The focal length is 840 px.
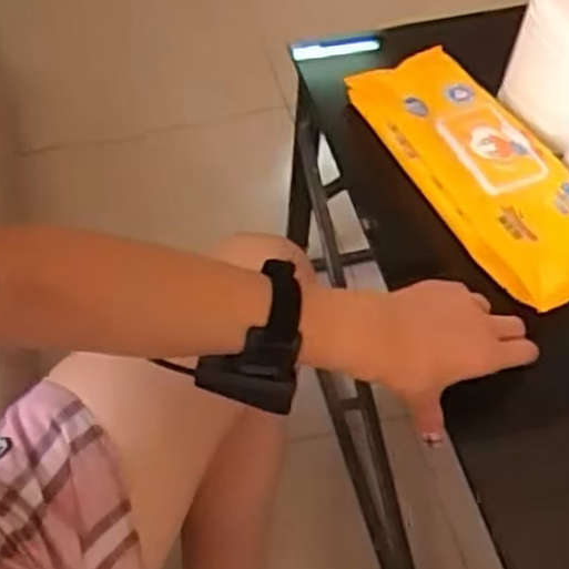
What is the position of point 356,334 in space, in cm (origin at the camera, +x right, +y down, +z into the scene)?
(4.7, 3.3, 55.8)

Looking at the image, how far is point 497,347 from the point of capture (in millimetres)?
620

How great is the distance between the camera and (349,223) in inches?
44.85

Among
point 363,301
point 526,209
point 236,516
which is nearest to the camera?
point 363,301

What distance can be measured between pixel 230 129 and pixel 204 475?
75.0cm

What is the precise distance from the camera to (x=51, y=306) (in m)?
0.481

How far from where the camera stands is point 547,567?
0.601m

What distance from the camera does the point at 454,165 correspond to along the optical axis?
0.741m

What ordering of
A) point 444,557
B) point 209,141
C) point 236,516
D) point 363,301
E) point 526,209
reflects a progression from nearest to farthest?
point 363,301 → point 526,209 → point 236,516 → point 444,557 → point 209,141

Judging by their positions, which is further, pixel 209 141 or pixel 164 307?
pixel 209 141

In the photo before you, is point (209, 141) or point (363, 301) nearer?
point (363, 301)

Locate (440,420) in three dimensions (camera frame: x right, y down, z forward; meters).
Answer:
(0.119, 0.104, 0.646)

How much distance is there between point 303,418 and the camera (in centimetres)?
108.6

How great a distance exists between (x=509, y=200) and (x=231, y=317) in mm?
308

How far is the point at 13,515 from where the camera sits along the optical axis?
56.3 cm

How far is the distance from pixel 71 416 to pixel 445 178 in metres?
0.380

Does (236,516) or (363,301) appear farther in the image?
(236,516)

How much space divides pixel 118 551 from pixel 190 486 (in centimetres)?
13.5

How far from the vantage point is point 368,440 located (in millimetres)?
1019

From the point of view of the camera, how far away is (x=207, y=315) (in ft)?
1.703

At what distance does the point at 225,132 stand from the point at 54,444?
84.8cm

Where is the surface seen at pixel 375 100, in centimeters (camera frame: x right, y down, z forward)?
(8.4, -17.2, 79.1)

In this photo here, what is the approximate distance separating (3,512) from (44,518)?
28 mm
